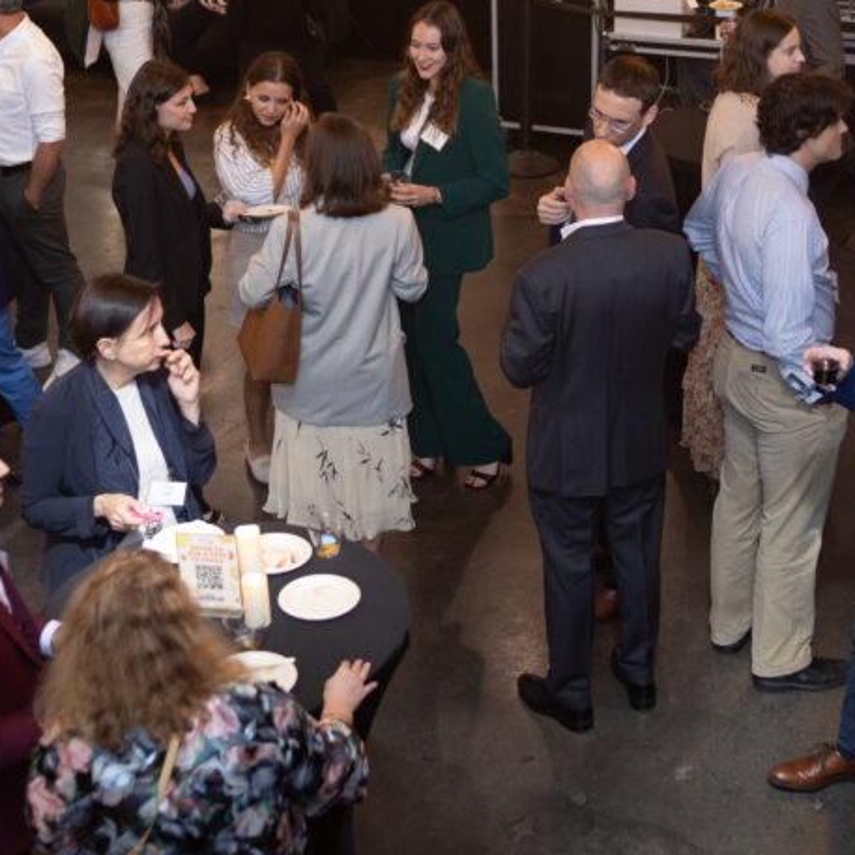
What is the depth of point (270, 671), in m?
3.254
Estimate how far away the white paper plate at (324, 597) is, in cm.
362.7
